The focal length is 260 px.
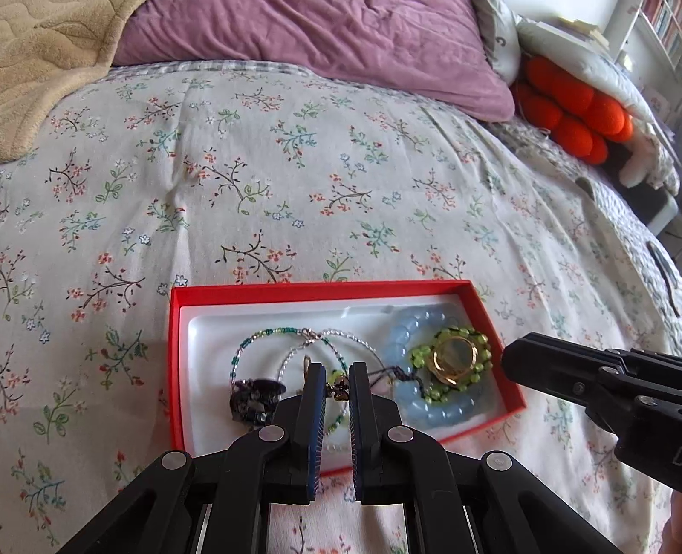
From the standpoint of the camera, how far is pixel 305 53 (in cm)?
40.9

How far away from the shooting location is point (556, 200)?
15.05 inches

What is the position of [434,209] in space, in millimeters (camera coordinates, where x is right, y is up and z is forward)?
(96, 81, 310)

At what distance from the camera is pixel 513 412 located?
14.6 cm

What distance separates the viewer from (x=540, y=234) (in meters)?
0.346

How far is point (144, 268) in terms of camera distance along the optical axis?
0.604 ft

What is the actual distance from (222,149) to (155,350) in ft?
0.613

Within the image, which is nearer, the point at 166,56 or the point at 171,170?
the point at 171,170

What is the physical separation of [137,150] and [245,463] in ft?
0.928

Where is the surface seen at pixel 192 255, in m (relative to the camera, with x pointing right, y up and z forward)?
(-0.106, 0.022, 0.203)

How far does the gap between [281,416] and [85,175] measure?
28.6cm

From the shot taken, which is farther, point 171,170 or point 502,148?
point 502,148

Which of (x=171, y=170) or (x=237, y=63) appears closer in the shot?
(x=171, y=170)

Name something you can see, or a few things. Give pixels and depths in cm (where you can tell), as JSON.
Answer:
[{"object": "orange knitted cushion", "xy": [571, 114], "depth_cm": 55.4}, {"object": "purple pillow", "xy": [341, 38], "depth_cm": 40.7}, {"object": "thin beaded necklace", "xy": [264, 336]}, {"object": "green bead bracelet", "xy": [420, 356]}, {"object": "red box", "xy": [174, 341], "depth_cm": 12.4}, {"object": "pale blue bead bracelet", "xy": [448, 411]}]

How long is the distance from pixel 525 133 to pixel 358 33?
0.414 m

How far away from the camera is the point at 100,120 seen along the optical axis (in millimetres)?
220

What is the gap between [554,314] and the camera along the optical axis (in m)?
0.276

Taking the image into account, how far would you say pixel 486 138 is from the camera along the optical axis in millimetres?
413
